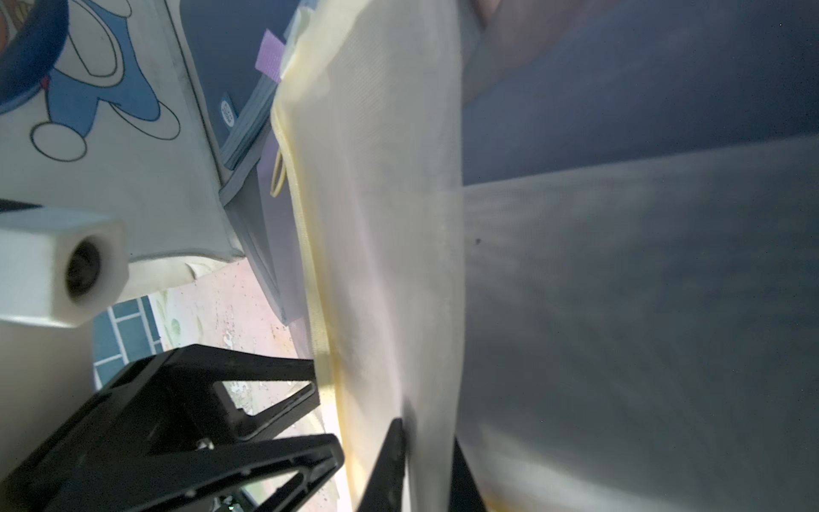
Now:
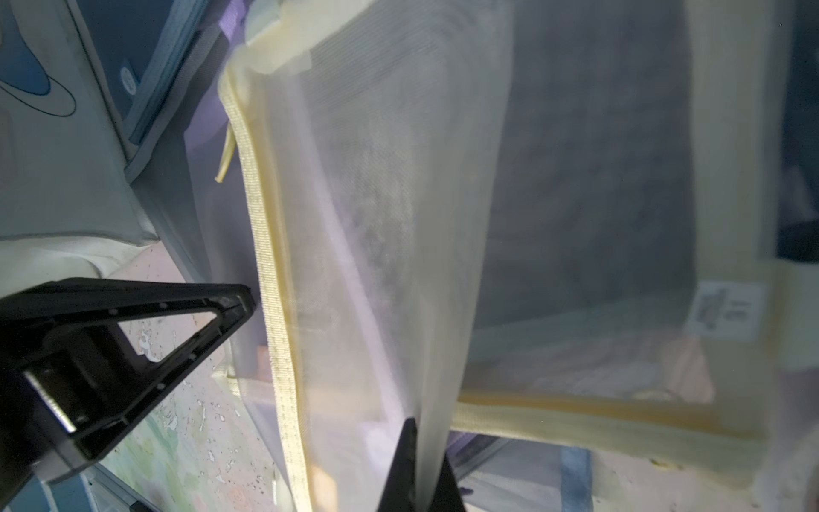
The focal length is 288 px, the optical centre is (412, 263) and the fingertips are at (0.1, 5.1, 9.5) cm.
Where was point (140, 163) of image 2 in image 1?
[233, 187]
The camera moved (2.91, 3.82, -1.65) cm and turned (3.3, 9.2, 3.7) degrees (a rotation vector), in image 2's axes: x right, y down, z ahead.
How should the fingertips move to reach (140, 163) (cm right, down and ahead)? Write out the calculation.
Match in image 1: (233, 187)
Lens distortion: small
Without the rotation = (233, 187) rotated by (-3.3, -9.2, -3.7) degrees = (159, 211)
Disparity in y = 211 − 163 = 48 px
Pixels from centre = 211 − 263 = -52 px
Depth = (focal length × move down − pixels from centre × move ahead) / disparity = (288 × 3.82 − (-52) × (-1.65)) / 48 = (1100.16 − 85.8) / 48 = 1014.36 / 48 = 21.1 cm
Right of the camera ≈ -20.0 cm
Down from the camera ≈ -6.9 cm
From the fingertips = (right, down, depth) − fingertips = (-20.0, -6.9, 21.1) − (0.1, 5.1, 9.5) = (-20.1, -12.0, 11.6) cm
Between the fingers? no
